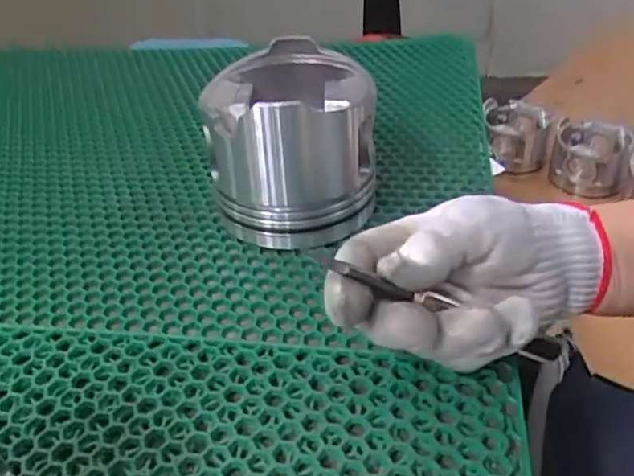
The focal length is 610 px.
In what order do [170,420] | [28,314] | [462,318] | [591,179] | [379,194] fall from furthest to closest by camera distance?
[591,179] > [379,194] > [28,314] > [170,420] > [462,318]

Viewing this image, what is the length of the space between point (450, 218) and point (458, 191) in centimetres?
18.1

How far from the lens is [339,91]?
1.346 ft

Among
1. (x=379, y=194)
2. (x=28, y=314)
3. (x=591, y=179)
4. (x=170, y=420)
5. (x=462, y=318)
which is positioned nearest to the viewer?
(x=462, y=318)

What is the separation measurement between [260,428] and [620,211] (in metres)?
0.226

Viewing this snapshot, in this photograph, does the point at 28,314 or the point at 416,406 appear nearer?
the point at 416,406

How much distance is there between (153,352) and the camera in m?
0.334

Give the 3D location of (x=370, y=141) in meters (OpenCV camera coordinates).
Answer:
(0.034, -0.062, 0.396)

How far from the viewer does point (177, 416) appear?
301mm

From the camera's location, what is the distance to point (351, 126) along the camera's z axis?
0.378 m

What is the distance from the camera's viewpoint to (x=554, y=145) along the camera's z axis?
0.988 meters

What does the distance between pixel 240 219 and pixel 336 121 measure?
0.089 metres

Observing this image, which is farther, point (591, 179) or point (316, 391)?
point (591, 179)

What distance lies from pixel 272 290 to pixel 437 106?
0.283 meters

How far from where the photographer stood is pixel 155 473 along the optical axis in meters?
0.277

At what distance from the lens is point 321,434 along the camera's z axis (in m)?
0.291

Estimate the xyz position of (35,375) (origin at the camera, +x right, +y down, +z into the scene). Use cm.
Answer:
(-15.1, 7.3, 32.4)

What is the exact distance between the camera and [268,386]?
1.029 feet

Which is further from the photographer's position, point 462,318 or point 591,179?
point 591,179

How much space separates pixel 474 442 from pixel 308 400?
81 mm

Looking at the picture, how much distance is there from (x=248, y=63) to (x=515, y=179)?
0.683m

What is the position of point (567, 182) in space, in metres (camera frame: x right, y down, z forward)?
(0.399, -0.088, 0.991)

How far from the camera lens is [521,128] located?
1.044 m
